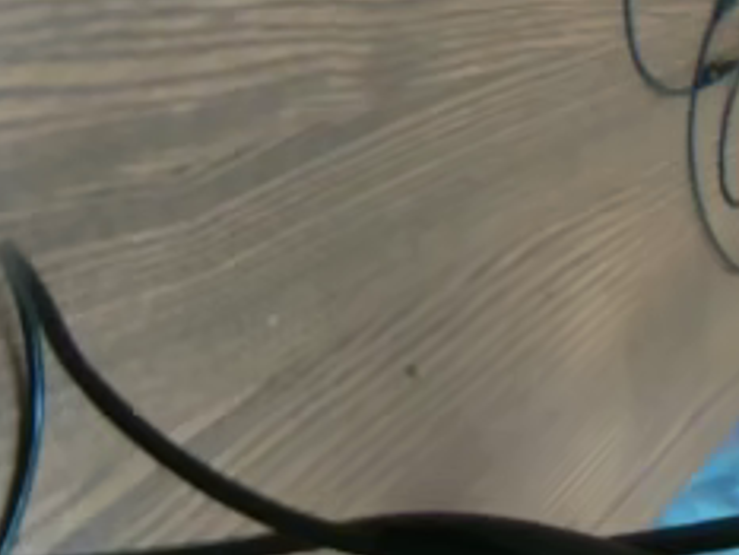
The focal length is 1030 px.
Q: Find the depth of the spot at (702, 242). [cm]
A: Approximately 76.7cm
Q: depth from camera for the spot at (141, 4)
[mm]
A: Approximately 369mm
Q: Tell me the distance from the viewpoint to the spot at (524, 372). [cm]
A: Approximately 58.1cm
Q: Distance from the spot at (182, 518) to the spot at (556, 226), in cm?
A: Approximately 28.9cm
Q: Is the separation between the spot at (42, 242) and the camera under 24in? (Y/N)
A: Y
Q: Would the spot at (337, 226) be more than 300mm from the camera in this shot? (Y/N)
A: Y
